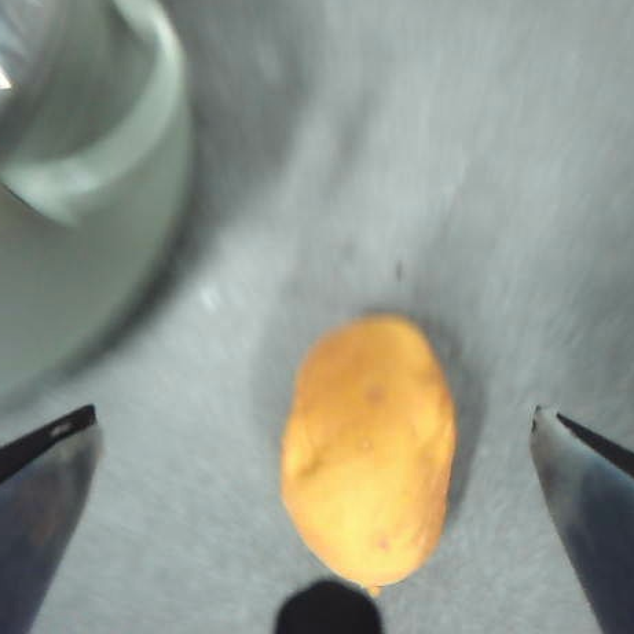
wrist-cam fingertip alignment to the potato at column 370, row 449 (cm; use signs: + is right and down): [+1.7, +4.5]
fingertip advance needed to reach the potato at column 370, row 449 (cm): 5.6
